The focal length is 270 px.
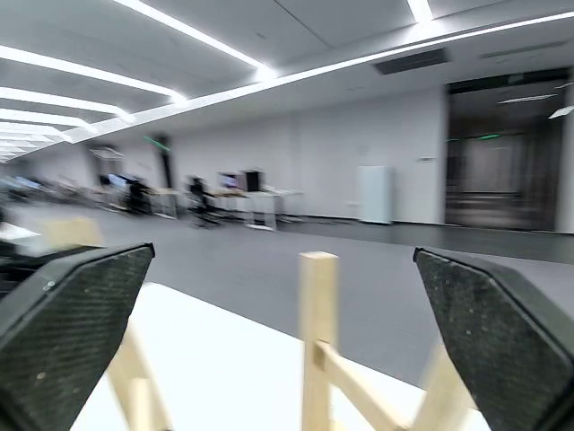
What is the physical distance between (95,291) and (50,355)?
0.017 m

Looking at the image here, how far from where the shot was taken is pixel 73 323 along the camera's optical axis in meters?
0.061

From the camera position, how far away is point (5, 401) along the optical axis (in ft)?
0.146

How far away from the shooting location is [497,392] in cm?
6.1

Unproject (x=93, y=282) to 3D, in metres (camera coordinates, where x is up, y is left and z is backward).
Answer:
(-0.012, 0.048, -0.068)

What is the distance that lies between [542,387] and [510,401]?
0.010 meters

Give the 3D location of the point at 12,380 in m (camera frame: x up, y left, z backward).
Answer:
(-0.025, 0.047, -0.045)

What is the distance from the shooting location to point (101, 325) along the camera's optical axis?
0.231 feet

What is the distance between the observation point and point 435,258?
0.085 metres

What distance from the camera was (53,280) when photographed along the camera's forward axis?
0.192 feet

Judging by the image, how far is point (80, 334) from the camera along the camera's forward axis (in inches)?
2.47

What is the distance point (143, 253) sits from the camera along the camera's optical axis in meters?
0.091

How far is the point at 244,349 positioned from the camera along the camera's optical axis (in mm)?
519

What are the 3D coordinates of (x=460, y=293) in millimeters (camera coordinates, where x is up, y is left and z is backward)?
(-16, -46, -72)

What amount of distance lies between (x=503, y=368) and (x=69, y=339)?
0.313 ft

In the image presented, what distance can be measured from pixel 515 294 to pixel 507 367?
0.016 meters
